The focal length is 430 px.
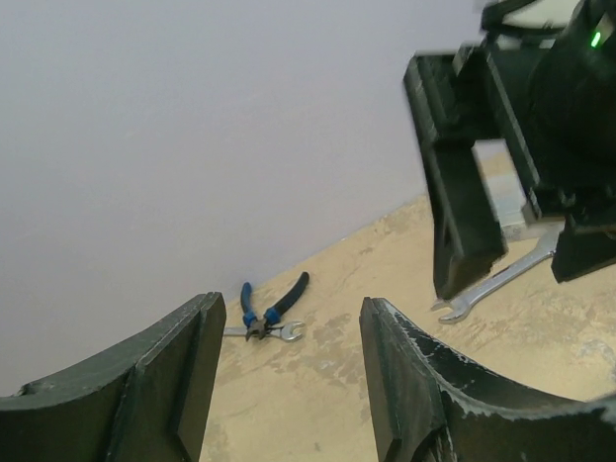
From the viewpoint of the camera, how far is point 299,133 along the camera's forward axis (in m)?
0.68

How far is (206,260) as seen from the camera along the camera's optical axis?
0.68 meters

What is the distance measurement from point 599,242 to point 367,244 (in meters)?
0.50

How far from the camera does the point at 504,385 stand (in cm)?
7.4

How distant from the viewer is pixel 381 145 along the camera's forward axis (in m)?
0.74

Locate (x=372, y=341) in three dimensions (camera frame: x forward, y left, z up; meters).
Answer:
(0.122, -0.019, -0.032)

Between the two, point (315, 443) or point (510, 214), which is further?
point (510, 214)

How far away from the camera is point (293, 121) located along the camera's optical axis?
0.67 m

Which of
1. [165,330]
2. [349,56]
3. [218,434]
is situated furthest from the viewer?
[349,56]

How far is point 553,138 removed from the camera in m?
0.16

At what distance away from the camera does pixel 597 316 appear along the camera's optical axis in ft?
1.47

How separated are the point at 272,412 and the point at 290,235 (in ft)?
1.03

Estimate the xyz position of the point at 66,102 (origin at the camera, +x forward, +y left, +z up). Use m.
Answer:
(0.541, 0.306, 0.163)

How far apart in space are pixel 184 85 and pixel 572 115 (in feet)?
1.76

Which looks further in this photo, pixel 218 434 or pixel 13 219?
pixel 13 219

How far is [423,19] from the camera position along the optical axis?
697 mm

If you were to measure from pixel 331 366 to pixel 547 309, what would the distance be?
0.26m

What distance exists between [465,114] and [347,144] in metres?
0.54

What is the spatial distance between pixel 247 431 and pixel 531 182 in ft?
1.39

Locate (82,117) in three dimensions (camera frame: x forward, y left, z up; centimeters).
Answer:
(55.3, 29.3, 14.8)

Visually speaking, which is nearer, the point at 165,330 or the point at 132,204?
the point at 165,330

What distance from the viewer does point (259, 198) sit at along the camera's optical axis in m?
0.68

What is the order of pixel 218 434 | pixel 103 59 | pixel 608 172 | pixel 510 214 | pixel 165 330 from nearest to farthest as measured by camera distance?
pixel 165 330, pixel 608 172, pixel 218 434, pixel 103 59, pixel 510 214
